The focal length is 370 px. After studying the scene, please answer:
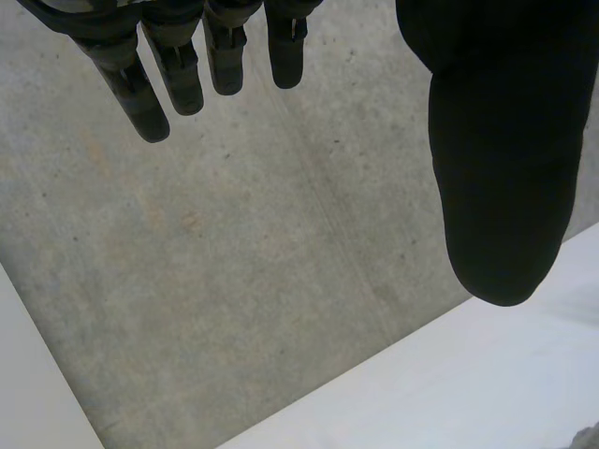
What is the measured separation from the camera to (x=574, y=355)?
50.5 centimetres

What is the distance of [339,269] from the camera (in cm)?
73.9

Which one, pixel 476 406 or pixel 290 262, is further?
pixel 290 262

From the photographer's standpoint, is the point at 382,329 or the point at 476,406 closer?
the point at 476,406

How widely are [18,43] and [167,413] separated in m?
0.71

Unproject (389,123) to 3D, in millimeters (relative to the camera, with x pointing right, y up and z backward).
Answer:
(185, 216, -758)

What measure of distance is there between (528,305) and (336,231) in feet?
1.23

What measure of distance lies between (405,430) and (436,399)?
0.07 meters

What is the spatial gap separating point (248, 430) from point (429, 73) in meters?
0.81

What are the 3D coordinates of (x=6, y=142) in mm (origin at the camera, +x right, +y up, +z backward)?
(-512, 148, -633)

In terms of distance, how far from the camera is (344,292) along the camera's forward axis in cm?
74.2

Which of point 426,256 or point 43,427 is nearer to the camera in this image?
point 43,427

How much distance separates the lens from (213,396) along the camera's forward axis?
0.70 metres

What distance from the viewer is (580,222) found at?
2.754ft

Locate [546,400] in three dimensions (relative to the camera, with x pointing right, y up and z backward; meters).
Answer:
(0.309, -0.218, -0.458)

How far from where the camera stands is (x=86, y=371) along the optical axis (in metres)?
0.66

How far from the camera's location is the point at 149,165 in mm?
675

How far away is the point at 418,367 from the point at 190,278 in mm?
443

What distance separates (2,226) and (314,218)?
1.824 ft

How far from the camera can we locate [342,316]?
0.74 metres

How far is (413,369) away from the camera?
0.64 meters
